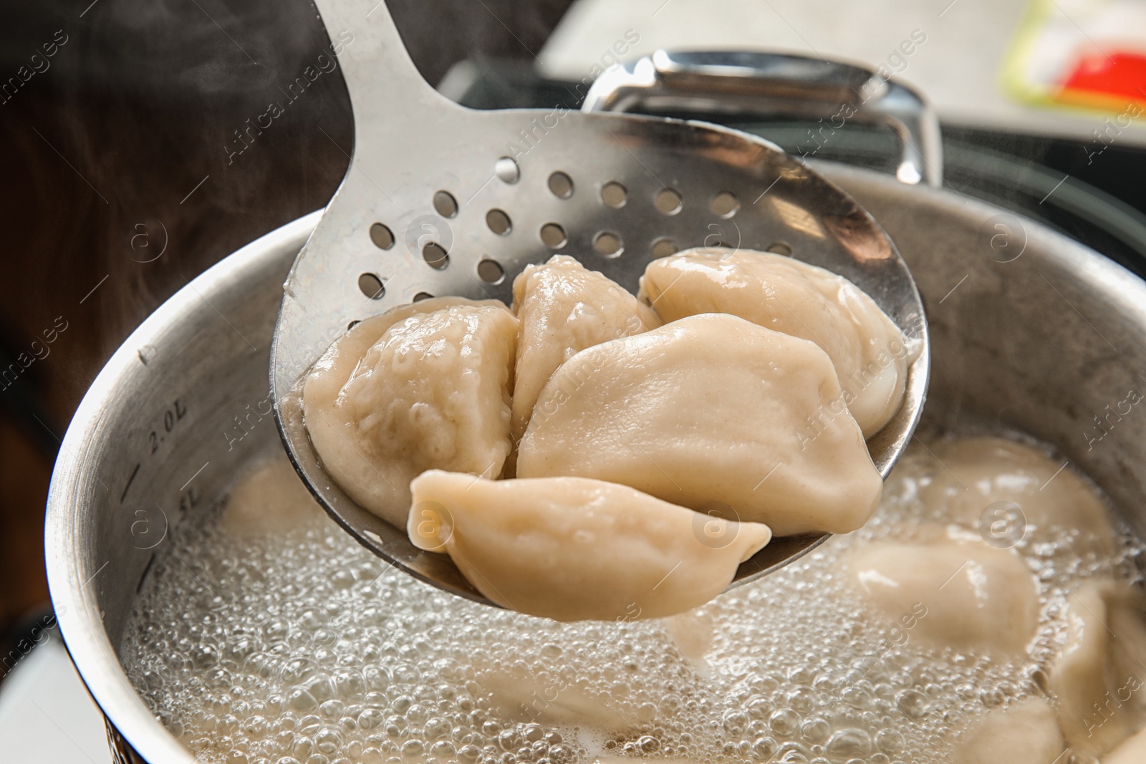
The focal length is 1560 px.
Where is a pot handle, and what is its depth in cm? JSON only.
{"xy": [777, 95], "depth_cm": 38.1}
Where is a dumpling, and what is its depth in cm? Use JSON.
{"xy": [576, 545], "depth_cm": 27.8}
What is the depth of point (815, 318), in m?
0.318
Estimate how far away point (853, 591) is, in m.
0.360
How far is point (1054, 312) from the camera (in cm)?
37.4
